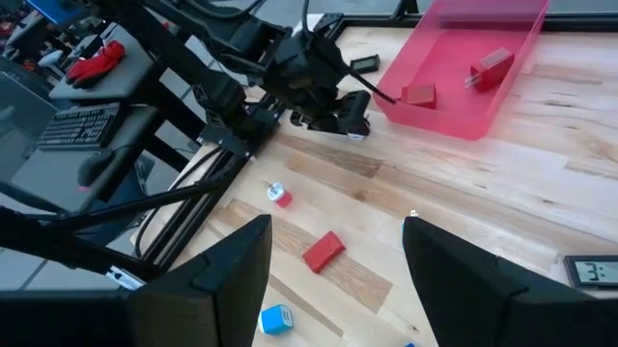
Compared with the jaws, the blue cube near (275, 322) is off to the left.
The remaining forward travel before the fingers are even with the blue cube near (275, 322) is 24.6 centimeters.
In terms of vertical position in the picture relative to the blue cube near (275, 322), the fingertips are further up.
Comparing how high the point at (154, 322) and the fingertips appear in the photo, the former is lower.
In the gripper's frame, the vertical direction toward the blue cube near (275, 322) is down.
